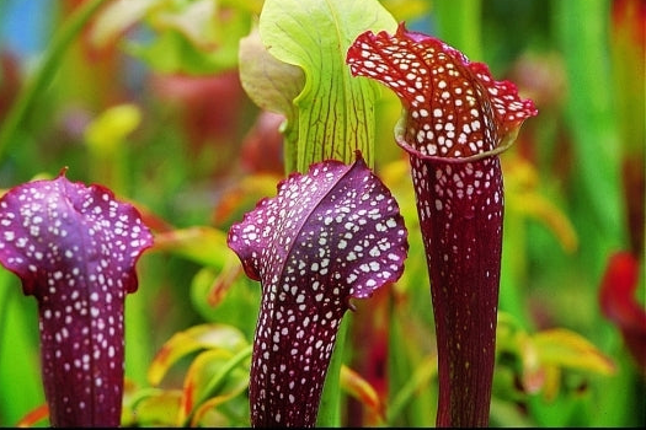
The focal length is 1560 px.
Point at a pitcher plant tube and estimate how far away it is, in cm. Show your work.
Position in the image: (311, 278)
Opposite edges: (267, 425), (358, 155)
Size in pixels = √((358 − 267)² + (425 − 155)²) = 285 px
Actual size ≈ 8.5 cm
Depth = focal length × actual size / size in pixels = 1560 × 8.5 / 285 = 46.5 cm
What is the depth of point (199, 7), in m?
0.690
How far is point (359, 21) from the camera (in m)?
0.495
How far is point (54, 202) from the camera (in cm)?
49.9
